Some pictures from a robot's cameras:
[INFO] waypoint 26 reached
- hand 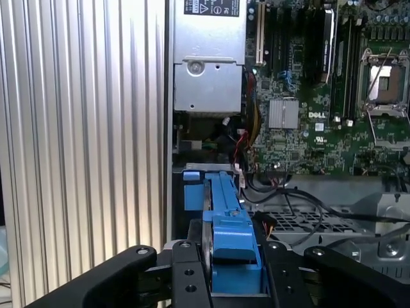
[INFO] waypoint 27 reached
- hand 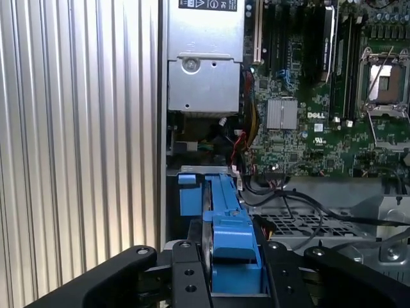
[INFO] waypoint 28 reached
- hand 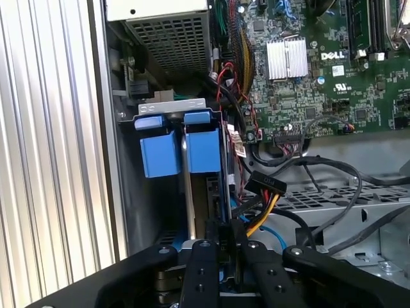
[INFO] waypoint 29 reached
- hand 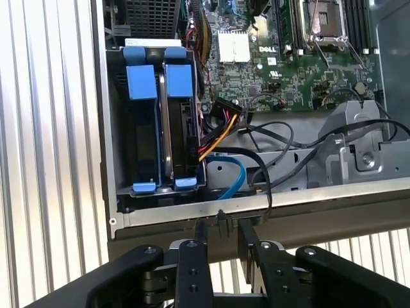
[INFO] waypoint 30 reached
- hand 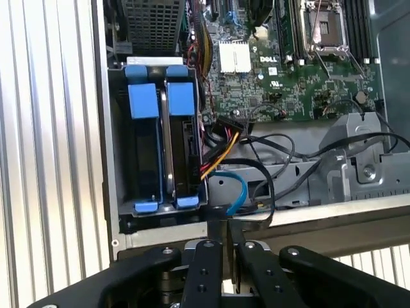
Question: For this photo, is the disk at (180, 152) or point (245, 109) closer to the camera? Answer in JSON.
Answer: {"value": "disk at (180, 152)"}

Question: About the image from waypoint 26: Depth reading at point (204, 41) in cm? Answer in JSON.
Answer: {"value_cm": 23.1}

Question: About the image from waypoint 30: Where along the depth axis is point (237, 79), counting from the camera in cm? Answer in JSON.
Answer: {"value_cm": 36.1}

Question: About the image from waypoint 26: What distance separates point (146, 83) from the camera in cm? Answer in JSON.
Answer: {"value_cm": 40.1}

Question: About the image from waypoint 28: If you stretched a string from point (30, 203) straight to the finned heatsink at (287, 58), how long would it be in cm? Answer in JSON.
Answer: {"value_cm": 38.0}

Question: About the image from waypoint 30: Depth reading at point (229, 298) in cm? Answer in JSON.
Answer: {"value_cm": 8.1}

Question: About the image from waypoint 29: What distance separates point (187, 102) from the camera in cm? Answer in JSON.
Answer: {"value_cm": 20.8}

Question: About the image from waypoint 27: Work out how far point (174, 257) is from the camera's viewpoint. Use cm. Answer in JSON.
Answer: {"value_cm": 10.2}

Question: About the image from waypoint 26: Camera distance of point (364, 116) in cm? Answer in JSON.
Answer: {"value_cm": 38.8}

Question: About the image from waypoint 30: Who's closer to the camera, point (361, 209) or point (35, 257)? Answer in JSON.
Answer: {"value": "point (361, 209)"}

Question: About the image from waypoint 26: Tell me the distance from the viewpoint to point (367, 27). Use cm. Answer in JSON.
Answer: {"value_cm": 37.2}

